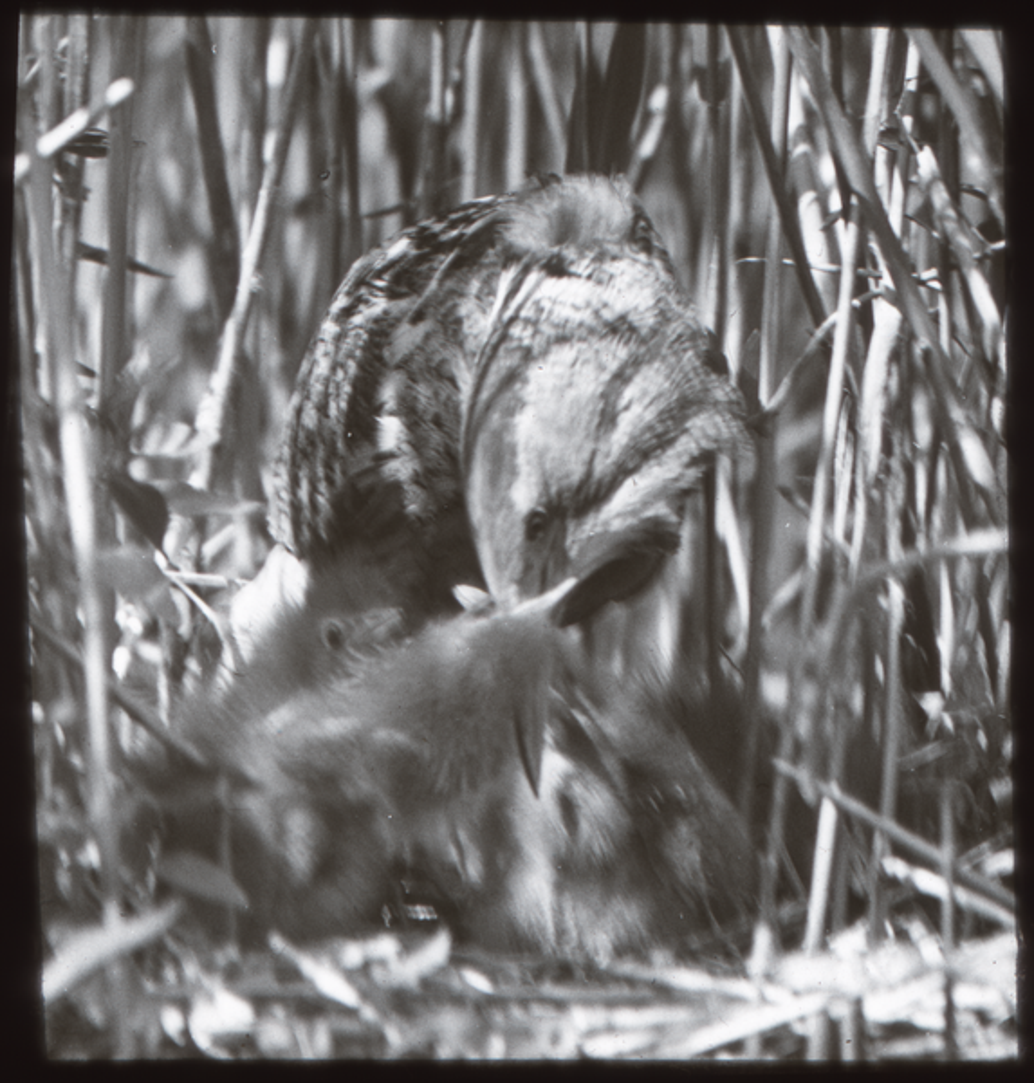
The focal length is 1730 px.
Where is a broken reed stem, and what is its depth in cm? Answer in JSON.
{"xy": [248, 275], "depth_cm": 103.8}
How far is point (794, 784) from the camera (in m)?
1.025
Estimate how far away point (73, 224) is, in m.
1.055
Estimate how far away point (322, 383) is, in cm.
104.9
